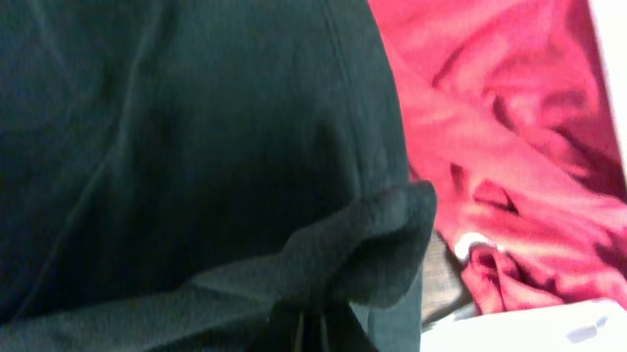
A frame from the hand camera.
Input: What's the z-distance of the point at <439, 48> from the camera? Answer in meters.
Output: Approx. 0.174 m.
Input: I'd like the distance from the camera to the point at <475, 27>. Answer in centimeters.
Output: Approx. 16.8 cm.
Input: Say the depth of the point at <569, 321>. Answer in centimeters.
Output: Approx. 14.3 cm.
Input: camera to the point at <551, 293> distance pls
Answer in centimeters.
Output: Approx. 14.8 cm.
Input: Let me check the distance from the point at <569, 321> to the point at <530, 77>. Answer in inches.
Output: Approx. 4.6 in.
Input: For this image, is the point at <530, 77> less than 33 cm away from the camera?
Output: Yes.
